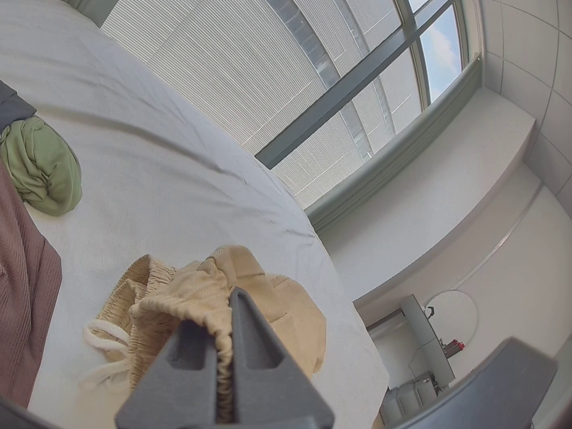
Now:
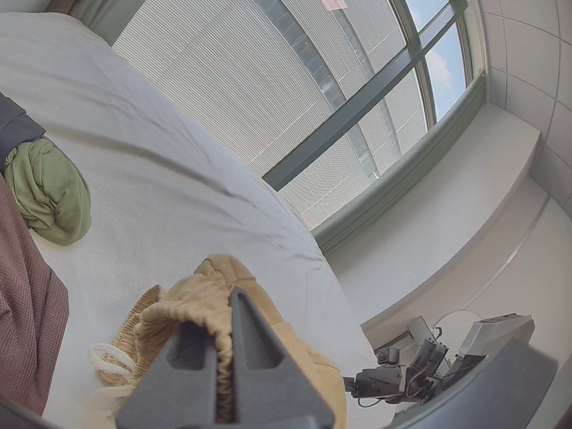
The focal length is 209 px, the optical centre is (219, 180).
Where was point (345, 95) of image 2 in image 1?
[340, 74]
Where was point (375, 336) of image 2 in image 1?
[367, 313]
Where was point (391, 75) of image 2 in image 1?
[385, 54]
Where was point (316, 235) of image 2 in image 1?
[310, 213]
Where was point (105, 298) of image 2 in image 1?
[97, 265]
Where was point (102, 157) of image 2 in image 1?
[92, 134]
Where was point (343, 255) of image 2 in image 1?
[336, 233]
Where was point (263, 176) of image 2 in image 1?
[256, 155]
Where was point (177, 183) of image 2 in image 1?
[167, 159]
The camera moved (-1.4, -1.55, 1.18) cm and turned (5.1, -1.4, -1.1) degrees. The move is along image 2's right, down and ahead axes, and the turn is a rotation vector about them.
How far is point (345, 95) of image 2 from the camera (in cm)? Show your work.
Match in image 1: (340, 74)
Lens distortion: too large to triangulate
Depth: about 131.2 cm
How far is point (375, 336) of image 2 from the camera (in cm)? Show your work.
Match in image 1: (367, 313)
Lens distortion: too large to triangulate
Depth: about 139.1 cm
